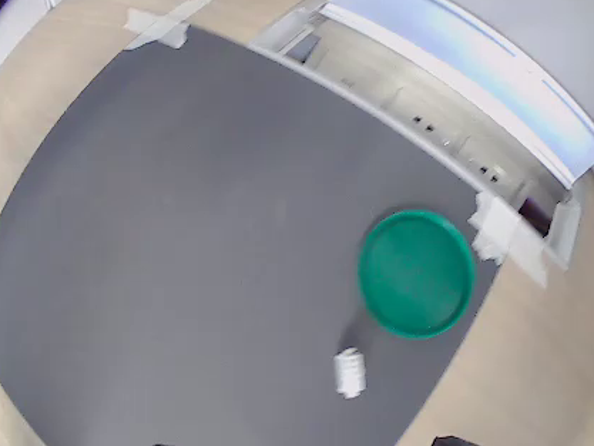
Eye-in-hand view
At what distance from the camera does the terminal at pixel (351, 374) appear? Reply in plain English.
Answer:
The terminal at pixel (351, 374) has a depth from the camera of 9 inches.
Seen from the camera, which is farther off, the spot at (519, 126) or the spot at (523, 396)? Reply in plain English.
Answer:
Of the spot at (519, 126) and the spot at (523, 396), the camera is farther from the spot at (519, 126).
What's the length of the vector from the spot at (523, 396) to the terminal at pixel (351, 374)? Reply in plain English.
Answer:
The straight-line distance between the spot at (523, 396) and the terminal at pixel (351, 374) is 6 inches.
Which is the closer of the two, the spot at (382, 225) or the spot at (396, 16)? Reply in plain English.
Answer:
Between the spot at (396, 16) and the spot at (382, 225), the nearer to the camera turns out to be the spot at (382, 225).
What's the camera depth reading for the spot at (249, 43)? Reply in plain English.
Answer:
The camera sees the spot at (249, 43) at a depth of 13 inches.
How far does the camera sit from the spot at (110, 113)? Reply in plain English.
Answer:
The camera sees the spot at (110, 113) at a depth of 11 inches.
Give me the depth of the spot at (262, 299). Reply in plain English.
Answer:
The range from the camera to the spot at (262, 299) is 10 inches.
